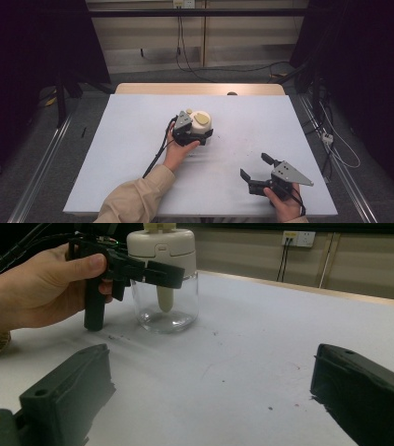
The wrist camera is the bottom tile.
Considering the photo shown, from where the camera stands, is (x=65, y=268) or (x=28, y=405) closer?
(x=28, y=405)

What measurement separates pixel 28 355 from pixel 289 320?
1.067ft

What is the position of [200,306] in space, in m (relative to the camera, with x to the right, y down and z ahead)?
(0.006, -0.045, 0.355)

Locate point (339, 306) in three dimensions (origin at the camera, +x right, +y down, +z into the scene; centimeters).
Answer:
(21.9, -4.4, 34.4)

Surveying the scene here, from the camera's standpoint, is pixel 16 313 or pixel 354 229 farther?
pixel 354 229

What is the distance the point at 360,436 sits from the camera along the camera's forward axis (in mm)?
71

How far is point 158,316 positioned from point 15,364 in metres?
0.162

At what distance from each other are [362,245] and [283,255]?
390mm

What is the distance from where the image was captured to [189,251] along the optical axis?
0.245 meters

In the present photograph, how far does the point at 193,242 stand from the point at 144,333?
0.408 ft

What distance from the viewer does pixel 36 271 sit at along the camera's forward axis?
0.208 meters

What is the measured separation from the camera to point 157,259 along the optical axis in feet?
0.763

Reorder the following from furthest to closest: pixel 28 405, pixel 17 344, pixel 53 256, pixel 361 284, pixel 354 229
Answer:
pixel 361 284 → pixel 354 229 → pixel 17 344 → pixel 53 256 → pixel 28 405

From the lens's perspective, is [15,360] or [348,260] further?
[348,260]

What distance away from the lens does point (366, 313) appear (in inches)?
12.66

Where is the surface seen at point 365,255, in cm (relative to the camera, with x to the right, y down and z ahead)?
(89.3, -42.1, 119.9)

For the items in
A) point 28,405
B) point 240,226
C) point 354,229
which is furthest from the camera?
point 240,226

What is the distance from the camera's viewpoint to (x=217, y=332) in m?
0.280

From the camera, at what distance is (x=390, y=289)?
119.3 cm

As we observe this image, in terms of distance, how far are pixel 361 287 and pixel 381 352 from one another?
128.4 cm

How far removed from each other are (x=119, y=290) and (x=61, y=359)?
0.326ft

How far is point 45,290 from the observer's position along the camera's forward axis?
21.2cm

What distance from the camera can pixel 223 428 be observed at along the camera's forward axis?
0.160 meters
